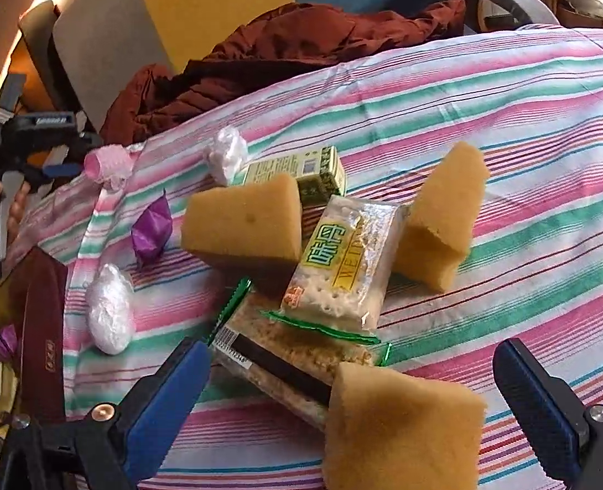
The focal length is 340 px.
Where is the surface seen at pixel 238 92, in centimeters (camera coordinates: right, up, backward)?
(-10.3, 23.0, -47.8)

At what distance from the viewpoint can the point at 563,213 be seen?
0.174 m

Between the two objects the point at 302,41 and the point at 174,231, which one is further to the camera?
the point at 302,41

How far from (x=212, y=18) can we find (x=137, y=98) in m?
0.381

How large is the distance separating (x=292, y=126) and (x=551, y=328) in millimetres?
280

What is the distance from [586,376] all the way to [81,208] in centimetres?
56.8

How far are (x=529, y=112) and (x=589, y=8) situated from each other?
0.771m

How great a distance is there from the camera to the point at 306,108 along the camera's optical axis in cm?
33.2

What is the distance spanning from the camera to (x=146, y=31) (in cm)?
74.9

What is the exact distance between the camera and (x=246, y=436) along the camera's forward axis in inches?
6.92

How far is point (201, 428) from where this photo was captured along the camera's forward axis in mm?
188

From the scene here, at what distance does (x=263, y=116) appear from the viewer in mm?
351

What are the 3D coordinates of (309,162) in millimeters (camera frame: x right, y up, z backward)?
(5, 59, -240)

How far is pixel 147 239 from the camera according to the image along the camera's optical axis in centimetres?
25.9

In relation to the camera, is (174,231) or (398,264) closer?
(398,264)

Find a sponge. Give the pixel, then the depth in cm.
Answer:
(403, 439), 11.2 cm

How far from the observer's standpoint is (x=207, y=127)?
1.261ft

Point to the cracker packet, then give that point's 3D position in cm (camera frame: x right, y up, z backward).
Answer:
[342, 262], at (2.2, -1.0, -18.6)

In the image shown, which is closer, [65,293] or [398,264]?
[398,264]
